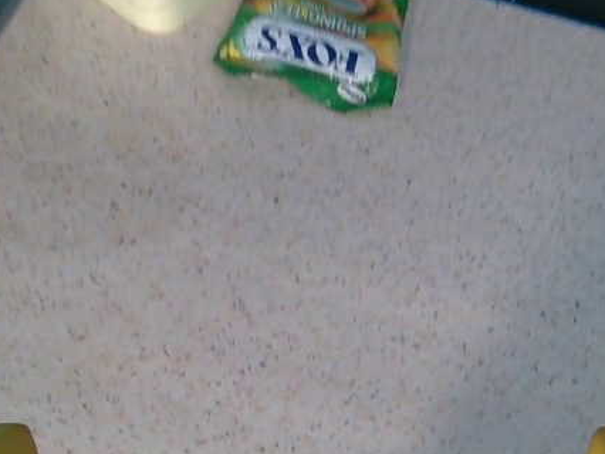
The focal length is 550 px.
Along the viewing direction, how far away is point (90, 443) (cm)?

28.6 cm.

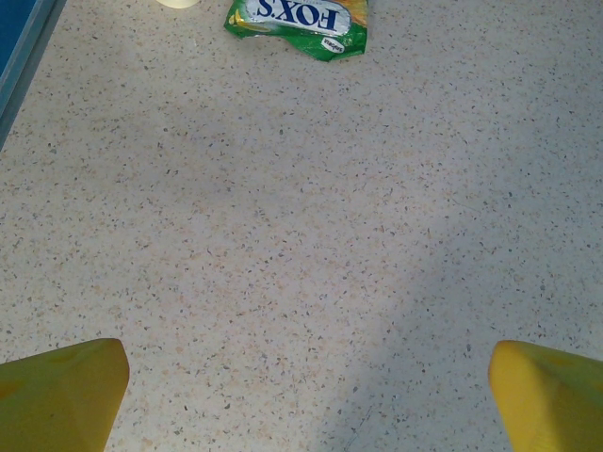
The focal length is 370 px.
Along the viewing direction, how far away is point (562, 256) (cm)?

31.2 cm.

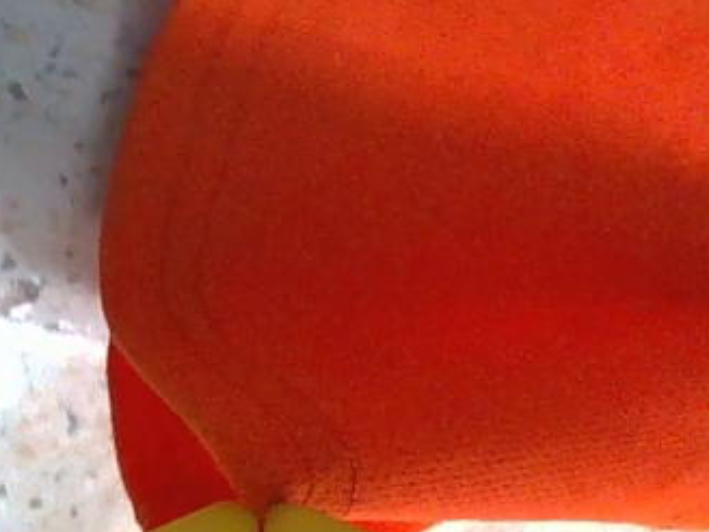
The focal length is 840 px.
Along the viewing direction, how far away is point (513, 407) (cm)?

17.2 cm.

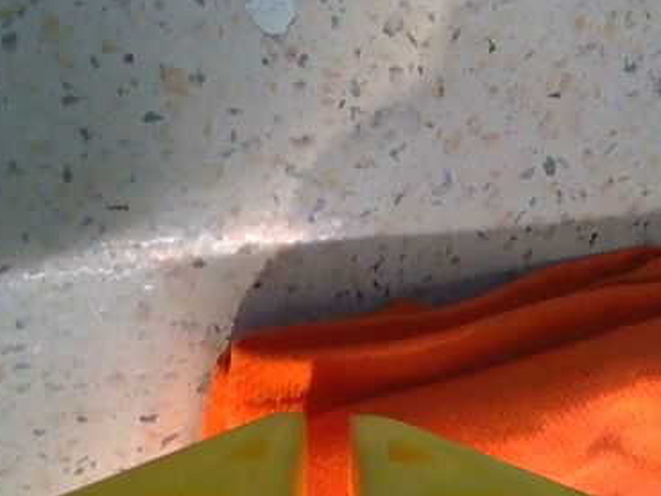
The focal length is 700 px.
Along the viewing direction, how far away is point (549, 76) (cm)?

13.3 cm.

